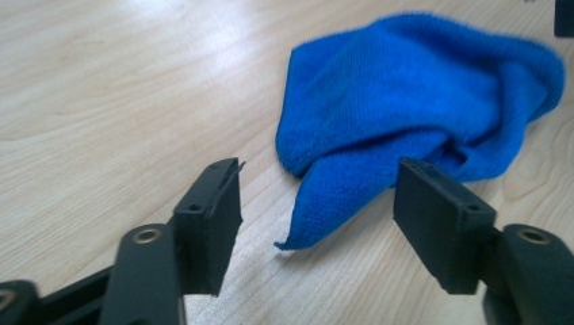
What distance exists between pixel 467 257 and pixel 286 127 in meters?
0.117

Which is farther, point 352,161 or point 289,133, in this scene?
point 289,133

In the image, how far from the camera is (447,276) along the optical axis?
2.67 inches

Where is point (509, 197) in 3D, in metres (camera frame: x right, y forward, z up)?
(0.122, 0.159, -0.019)

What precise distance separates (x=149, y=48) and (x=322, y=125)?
160 mm

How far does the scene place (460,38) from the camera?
0.559 ft

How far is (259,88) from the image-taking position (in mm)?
201

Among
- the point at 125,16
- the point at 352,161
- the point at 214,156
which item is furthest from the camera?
the point at 125,16

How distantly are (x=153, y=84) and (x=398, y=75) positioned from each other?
0.158 m

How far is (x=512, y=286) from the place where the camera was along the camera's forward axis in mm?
53

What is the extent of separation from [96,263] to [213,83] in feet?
0.419

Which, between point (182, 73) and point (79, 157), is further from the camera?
point (182, 73)

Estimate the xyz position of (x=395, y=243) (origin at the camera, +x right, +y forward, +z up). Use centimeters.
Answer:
(5.4, 14.5, -4.0)

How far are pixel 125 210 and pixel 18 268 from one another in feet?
0.162

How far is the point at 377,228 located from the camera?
0.488ft

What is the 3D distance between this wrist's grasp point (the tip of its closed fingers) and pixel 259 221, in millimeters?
48

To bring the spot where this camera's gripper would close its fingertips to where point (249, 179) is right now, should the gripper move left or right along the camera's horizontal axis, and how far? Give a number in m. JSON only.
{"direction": "left", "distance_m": 0.030}

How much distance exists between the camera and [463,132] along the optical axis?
0.469ft

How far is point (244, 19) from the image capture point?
246 millimetres

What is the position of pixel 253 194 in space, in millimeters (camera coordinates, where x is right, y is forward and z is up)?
(-18, 157, -17)

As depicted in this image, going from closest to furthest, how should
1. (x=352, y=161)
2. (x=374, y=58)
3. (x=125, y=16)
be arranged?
1. (x=352, y=161)
2. (x=374, y=58)
3. (x=125, y=16)

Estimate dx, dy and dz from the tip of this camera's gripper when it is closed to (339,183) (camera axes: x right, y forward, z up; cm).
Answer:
(1.0, -0.1, -0.1)

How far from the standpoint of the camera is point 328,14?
0.253 m

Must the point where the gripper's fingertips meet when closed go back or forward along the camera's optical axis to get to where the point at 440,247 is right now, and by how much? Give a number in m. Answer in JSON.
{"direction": "back", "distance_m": 0.042}

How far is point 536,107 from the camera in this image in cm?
17.1

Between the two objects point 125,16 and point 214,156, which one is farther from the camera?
point 125,16

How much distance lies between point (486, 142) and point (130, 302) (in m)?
0.176
